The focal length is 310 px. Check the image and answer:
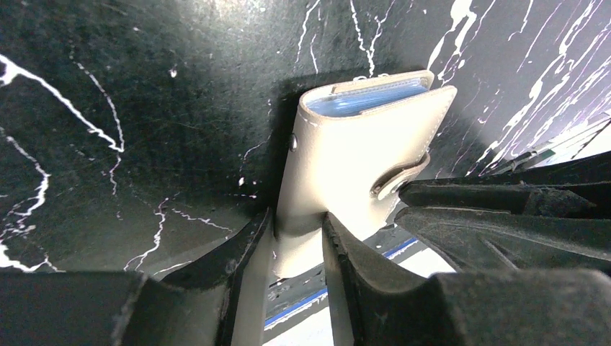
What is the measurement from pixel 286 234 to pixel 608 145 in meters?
0.67

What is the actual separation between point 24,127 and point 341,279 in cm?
8.1

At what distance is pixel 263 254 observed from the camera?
113 millimetres

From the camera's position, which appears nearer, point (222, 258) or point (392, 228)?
point (222, 258)

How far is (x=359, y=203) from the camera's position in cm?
15.0

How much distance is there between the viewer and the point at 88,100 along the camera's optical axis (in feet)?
0.24

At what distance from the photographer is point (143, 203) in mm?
104

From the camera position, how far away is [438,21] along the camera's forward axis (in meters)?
0.12

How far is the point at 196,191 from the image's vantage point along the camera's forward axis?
0.11 meters

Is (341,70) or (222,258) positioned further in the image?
(341,70)

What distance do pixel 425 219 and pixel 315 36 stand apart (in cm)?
9.3

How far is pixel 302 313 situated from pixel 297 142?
0.25m

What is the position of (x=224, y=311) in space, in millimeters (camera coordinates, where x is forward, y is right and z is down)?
(60, -14, 26)

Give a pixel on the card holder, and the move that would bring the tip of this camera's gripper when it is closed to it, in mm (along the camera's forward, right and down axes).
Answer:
(360,151), offset (-33, 25, -27)

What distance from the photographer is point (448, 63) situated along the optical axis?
0.14m

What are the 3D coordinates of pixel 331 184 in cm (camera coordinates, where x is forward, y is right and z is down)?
(12.2, 1.2, 0.3)

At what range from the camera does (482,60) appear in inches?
6.30

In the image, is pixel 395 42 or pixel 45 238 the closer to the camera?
pixel 45 238
